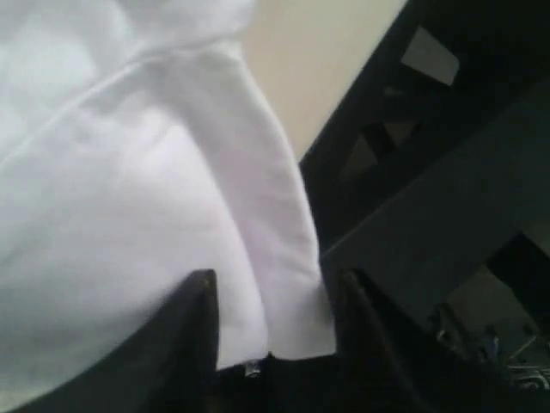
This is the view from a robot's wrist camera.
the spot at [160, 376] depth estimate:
68 mm
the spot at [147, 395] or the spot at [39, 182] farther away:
the spot at [39, 182]
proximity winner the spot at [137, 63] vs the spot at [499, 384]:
the spot at [499, 384]
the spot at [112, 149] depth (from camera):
104 mm
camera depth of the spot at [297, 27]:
116 mm
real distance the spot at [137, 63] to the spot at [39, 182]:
36 mm
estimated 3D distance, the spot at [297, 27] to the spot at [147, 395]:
95 mm
